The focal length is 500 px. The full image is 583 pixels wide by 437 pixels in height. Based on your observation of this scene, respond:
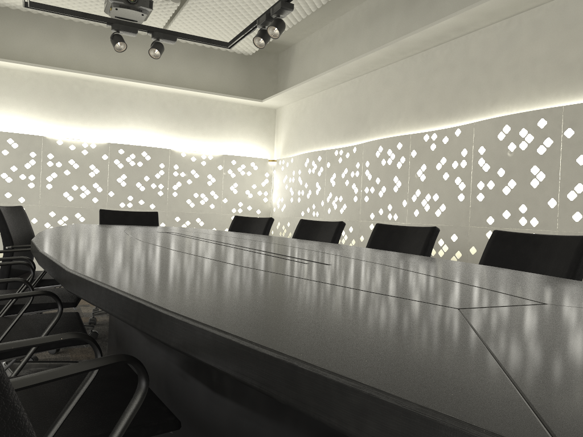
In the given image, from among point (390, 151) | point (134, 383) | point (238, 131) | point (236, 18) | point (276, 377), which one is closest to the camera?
point (276, 377)

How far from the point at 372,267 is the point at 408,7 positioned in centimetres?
324

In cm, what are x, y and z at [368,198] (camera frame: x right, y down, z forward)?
(63, -17, 412)

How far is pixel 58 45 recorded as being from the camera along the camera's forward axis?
16.0 ft

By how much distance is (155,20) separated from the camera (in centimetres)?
463

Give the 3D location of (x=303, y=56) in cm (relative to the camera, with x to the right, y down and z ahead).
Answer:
(12, -174, 540)

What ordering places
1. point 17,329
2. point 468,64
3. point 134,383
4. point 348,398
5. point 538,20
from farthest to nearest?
point 468,64 → point 538,20 → point 17,329 → point 134,383 → point 348,398

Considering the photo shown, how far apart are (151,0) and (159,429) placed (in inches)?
144

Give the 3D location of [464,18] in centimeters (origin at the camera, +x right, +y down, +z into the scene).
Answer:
(105, -122, 307)

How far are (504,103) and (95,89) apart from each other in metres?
3.87

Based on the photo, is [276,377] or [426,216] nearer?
[276,377]

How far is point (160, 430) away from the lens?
0.91 metres

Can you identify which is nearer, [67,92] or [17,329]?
[17,329]

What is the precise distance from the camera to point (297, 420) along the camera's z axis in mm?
862

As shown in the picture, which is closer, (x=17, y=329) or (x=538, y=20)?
(x=17, y=329)

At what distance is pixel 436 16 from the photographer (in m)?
3.59

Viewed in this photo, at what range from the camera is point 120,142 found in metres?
5.18

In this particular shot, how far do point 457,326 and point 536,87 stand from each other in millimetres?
2712

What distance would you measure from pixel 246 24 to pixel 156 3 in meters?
0.82

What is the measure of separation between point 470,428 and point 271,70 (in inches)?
234

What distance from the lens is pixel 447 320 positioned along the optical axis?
60 cm

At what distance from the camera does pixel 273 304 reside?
0.65m

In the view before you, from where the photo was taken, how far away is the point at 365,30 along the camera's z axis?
4.37 m
